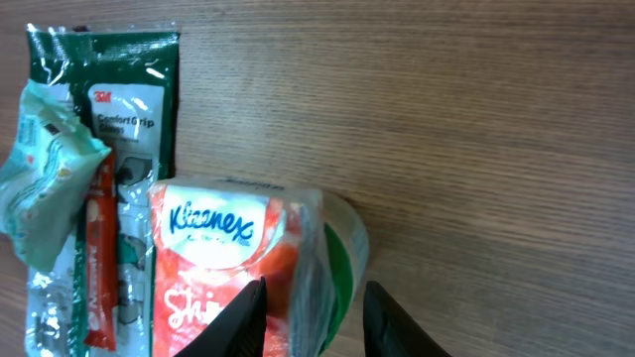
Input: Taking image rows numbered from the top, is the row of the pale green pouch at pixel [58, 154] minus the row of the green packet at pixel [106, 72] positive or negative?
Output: positive
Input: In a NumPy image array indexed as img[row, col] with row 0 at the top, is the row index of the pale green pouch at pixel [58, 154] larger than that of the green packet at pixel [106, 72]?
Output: yes
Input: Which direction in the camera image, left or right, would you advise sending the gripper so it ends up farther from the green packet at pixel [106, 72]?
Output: right
